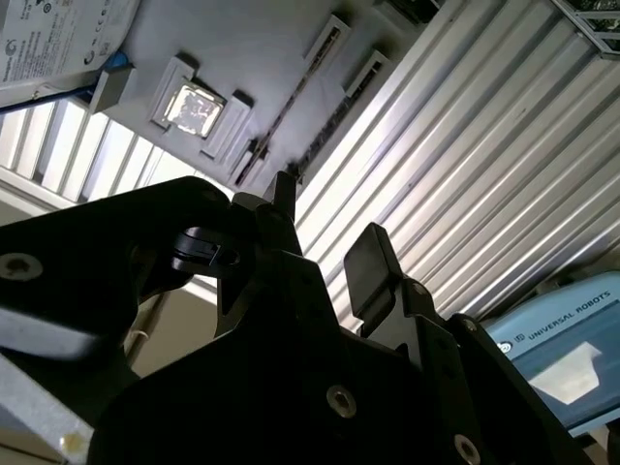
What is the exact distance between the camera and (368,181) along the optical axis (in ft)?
1.088

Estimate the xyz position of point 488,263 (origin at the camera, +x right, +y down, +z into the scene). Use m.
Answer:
(0.176, 0.032, 0.373)

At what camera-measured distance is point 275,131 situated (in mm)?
303

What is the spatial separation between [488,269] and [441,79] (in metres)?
0.193

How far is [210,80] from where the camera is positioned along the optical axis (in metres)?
0.286

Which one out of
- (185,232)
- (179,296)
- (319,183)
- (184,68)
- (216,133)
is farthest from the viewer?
(179,296)

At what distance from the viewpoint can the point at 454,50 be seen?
0.912ft

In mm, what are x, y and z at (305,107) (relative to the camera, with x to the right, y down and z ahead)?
(-3, -96, 295)

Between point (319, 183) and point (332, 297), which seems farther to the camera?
point (332, 297)

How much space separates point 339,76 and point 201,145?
12.2 centimetres

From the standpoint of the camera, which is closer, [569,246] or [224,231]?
[224,231]

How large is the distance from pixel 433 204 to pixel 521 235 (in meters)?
0.093

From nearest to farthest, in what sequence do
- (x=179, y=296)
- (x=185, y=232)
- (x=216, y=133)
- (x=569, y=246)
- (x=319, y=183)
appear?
(x=185, y=232), (x=216, y=133), (x=319, y=183), (x=569, y=246), (x=179, y=296)

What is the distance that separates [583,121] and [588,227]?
104 millimetres

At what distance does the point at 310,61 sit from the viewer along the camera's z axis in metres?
0.272

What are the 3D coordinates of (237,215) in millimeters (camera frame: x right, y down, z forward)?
(-20, -5, 108)

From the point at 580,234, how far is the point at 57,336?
415 mm

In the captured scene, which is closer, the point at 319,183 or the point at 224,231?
the point at 224,231

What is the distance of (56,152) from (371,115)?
0.876 feet

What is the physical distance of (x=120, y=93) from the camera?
288mm

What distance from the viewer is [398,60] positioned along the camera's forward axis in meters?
0.279

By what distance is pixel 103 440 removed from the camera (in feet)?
0.164

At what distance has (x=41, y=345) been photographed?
0.060 metres
